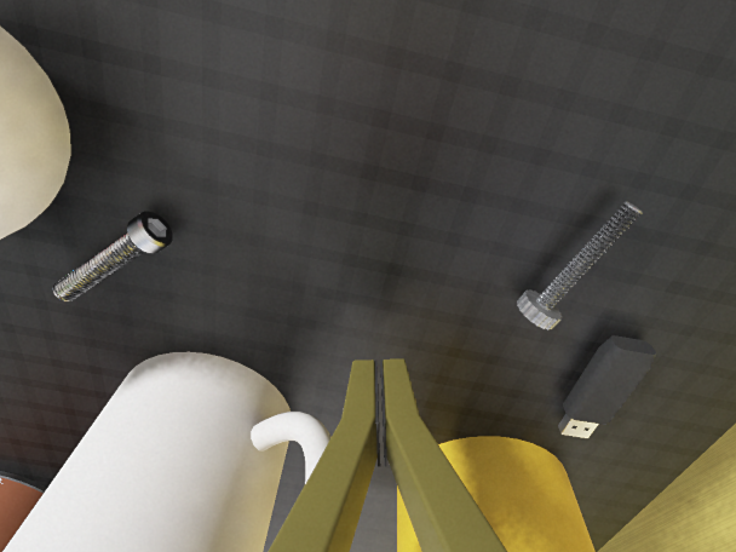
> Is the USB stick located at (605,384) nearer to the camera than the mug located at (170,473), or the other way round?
The mug is closer.
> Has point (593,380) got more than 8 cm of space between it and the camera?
yes
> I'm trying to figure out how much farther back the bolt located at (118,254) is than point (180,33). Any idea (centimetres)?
Approximately 2.7 cm.
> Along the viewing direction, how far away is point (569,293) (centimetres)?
The depth is 14.7 cm.
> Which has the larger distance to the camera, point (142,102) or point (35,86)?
Point (142,102) is the farther one.
